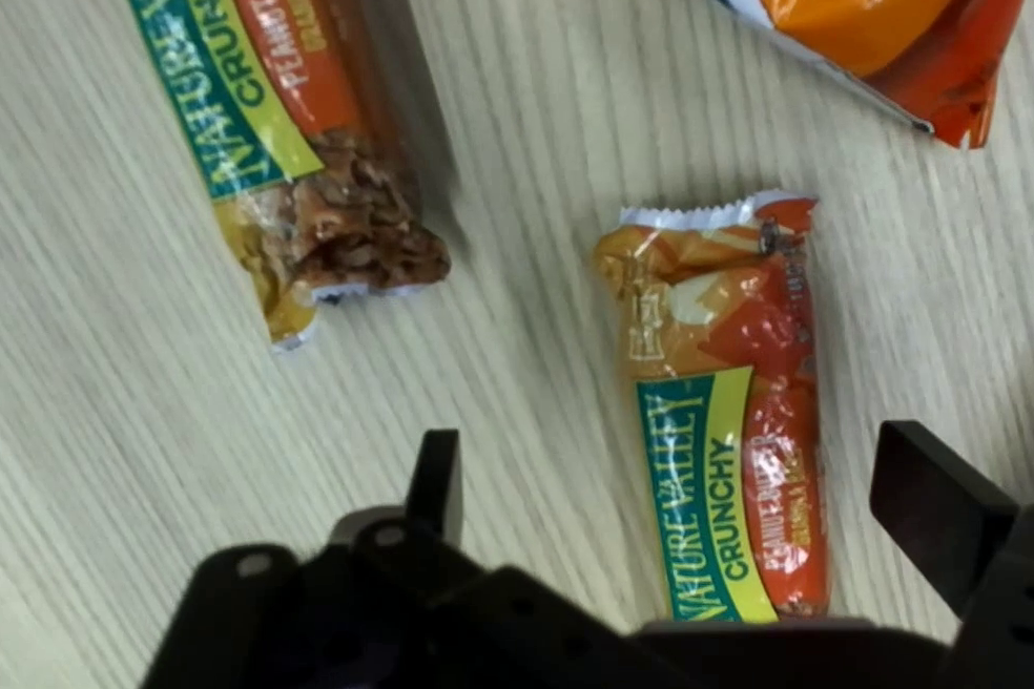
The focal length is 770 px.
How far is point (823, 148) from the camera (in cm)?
16.9
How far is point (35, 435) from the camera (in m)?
0.21
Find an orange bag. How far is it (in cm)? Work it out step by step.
Pixel: (701, 269)
Endpoints: (639, 411), (817, 404)
Size in pixels = √((817 − 639)² + (411 − 404)²) = 178 px
Real size ≈ 3.8 cm
Distance from the camera = focal length × real size / size in pixels = 770 × 3.8 / 178 = 16.4 cm
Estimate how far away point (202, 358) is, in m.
0.20
